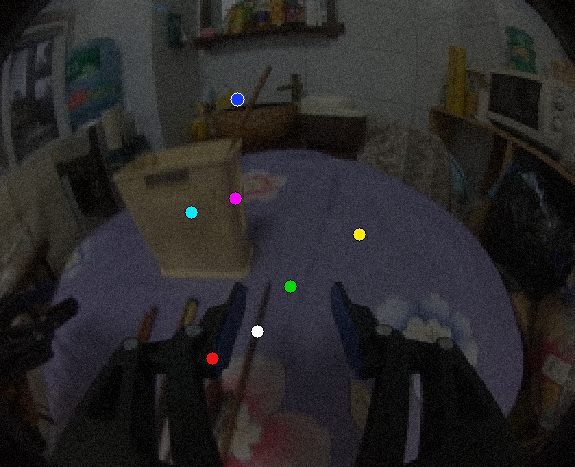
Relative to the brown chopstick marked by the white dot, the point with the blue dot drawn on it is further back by 32 inches.
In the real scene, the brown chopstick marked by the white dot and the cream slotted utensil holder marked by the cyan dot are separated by 5 inches, point to point.
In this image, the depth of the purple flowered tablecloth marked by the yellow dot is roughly 13 inches.
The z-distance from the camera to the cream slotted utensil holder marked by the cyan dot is 8 inches.
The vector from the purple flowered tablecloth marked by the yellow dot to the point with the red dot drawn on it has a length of 12 inches.
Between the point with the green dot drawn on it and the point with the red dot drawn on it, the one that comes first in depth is the point with the red dot drawn on it.
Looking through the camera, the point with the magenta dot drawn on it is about 9 inches away.
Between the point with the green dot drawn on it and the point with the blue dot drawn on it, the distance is 44 inches.
